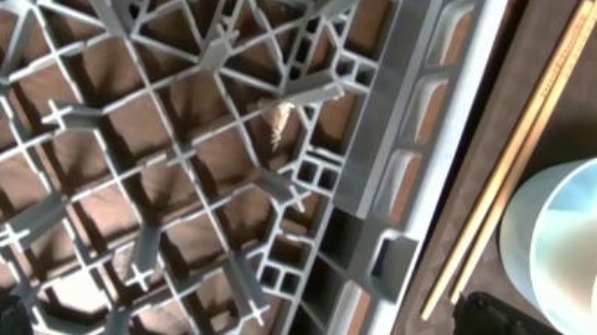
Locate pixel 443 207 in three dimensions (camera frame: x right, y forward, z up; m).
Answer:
(0.096, 0.335, -0.027)

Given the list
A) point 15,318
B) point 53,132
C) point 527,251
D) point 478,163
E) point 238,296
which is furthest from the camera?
point 478,163

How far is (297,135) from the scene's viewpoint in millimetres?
306

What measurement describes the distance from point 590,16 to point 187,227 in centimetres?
30.6

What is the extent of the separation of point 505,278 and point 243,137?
8.25 inches

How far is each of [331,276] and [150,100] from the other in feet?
0.493

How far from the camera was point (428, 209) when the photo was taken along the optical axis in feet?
0.731

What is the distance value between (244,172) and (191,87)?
0.062 m

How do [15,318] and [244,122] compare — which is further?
[244,122]

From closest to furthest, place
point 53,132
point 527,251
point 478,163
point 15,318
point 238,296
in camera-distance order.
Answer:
point 15,318 → point 238,296 → point 53,132 → point 527,251 → point 478,163

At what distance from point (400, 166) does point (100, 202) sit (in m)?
0.174

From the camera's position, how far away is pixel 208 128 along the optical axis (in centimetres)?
29.0

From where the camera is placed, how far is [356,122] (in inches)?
11.92

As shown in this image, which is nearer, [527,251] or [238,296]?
[238,296]

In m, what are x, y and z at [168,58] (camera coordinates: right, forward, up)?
(-0.078, 0.277, 0.065)

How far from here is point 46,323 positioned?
0.268m

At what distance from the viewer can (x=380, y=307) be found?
0.221 m

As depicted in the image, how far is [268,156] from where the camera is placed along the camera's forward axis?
0.994ft

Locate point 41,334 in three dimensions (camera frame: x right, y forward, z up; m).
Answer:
(-0.153, 0.271, -0.100)

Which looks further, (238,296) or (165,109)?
(165,109)

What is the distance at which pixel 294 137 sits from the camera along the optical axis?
30.6 centimetres

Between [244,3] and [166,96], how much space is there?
0.239ft

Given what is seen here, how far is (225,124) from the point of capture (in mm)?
274
